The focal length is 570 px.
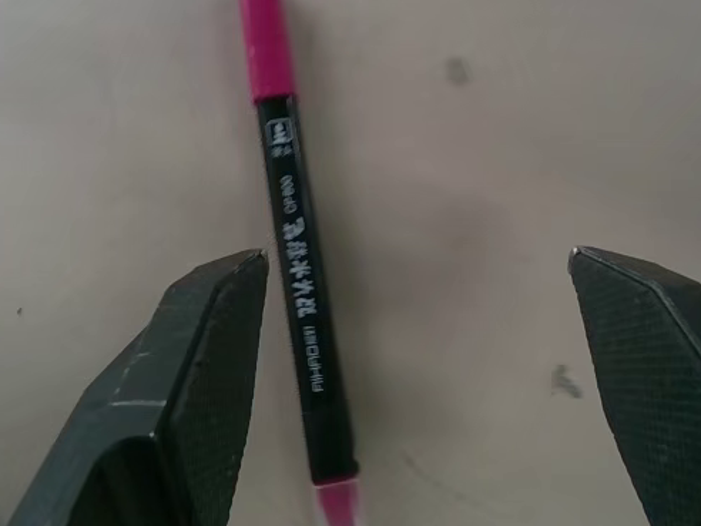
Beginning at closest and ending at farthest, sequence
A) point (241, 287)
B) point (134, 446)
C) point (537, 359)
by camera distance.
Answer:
point (134, 446) → point (241, 287) → point (537, 359)

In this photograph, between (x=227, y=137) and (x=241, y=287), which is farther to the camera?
(x=227, y=137)

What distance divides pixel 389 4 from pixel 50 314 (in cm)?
10.0

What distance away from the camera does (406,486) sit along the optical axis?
11.9cm

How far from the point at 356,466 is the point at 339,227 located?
0.167 feet

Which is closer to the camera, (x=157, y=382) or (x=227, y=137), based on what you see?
(x=157, y=382)

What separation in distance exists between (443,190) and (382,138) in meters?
0.018

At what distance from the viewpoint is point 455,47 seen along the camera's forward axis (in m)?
0.124

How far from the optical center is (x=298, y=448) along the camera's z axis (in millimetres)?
120

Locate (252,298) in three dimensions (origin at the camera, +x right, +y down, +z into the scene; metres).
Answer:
(-0.016, 0.006, 0.096)

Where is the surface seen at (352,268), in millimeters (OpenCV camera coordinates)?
(1, 1, 122)

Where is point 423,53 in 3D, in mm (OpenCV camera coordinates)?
(16, -47, 124)

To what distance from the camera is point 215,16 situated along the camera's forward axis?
123 millimetres

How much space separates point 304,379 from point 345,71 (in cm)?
6.7

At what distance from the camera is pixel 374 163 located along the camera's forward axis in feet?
0.402

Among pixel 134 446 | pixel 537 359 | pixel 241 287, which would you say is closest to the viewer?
pixel 134 446

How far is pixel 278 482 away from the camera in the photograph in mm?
119

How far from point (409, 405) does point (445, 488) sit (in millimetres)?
19

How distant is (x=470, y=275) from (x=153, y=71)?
0.082 meters

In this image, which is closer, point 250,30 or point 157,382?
point 157,382

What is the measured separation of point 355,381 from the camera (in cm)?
12.1

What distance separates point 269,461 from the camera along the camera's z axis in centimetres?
11.9

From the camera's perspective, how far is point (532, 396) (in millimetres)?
118
